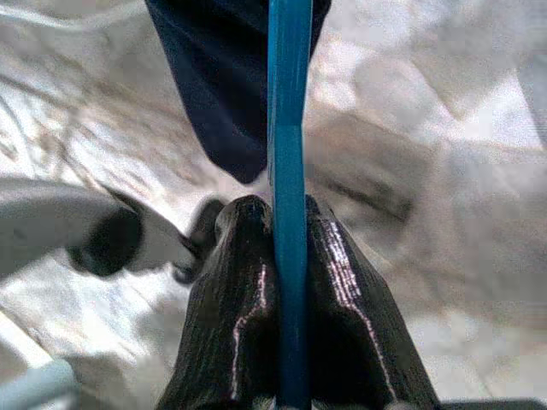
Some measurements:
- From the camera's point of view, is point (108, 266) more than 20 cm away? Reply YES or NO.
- YES.
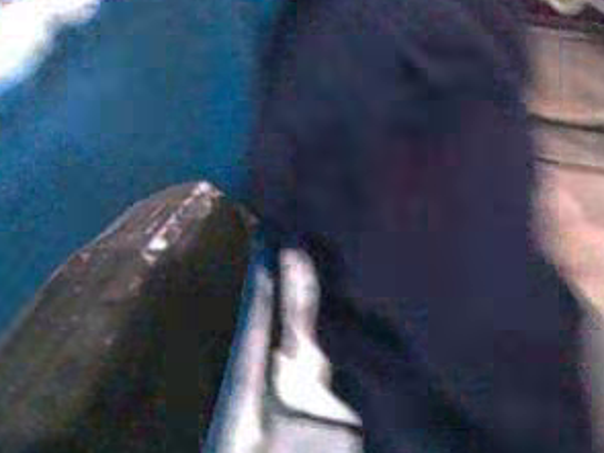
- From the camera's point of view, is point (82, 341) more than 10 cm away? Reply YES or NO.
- NO.
